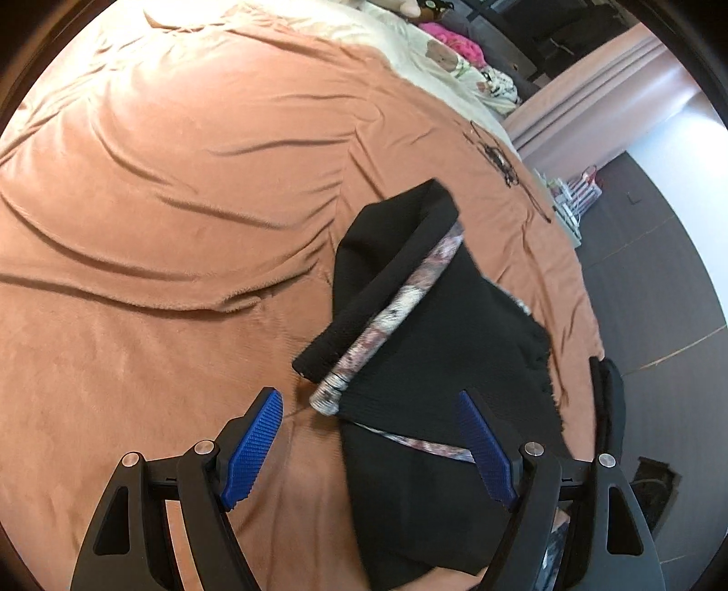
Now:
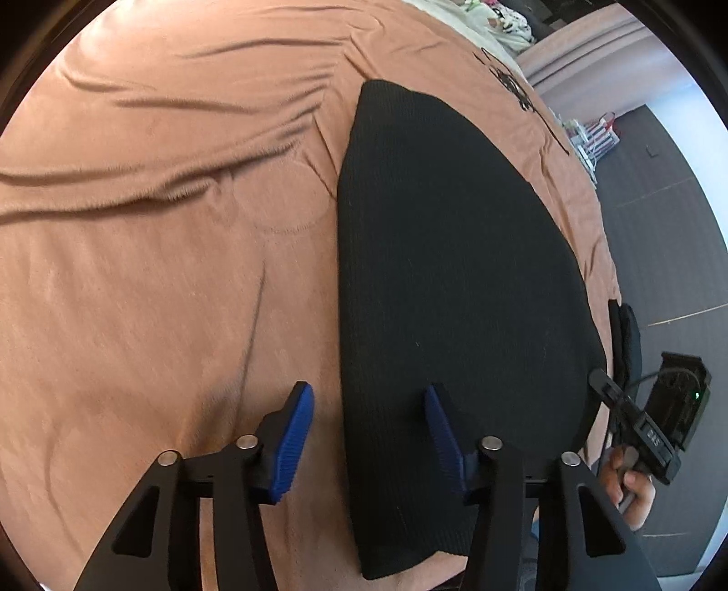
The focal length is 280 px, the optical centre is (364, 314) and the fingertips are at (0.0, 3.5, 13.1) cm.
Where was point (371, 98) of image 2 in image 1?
[374, 210]
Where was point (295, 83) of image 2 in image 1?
[312, 194]
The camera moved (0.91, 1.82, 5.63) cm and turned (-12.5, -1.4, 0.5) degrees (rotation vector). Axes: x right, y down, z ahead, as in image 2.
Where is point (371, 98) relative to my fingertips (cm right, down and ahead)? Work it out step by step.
In image 1: (374, 210)
Lens distortion: too large to triangulate
Estimated depth ≈ 16.9 cm
Right of the camera ≈ 0.6 cm
Down from the camera ≈ -16.8 cm
From the fingertips = (right, down, depth) - fingertips = (0.6, -16.8, 16.9) - (0.0, 3.5, 13.1) = (0.6, -20.3, 3.8) cm
Would closing now pinch that exact spot? no
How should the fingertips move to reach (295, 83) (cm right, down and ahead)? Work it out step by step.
In image 1: (312, 194)
Lens distortion: too large to triangulate
Estimated depth ≈ 15.2 cm
Right of the camera ≈ -5.3 cm
Down from the camera ≈ -17.5 cm
From the fingertips = (right, down, depth) - fingertips = (-5.3, -17.5, 15.2) - (0.0, 3.5, 13.1) = (-5.3, -21.0, 2.1) cm
Would closing now pinch that exact spot? no
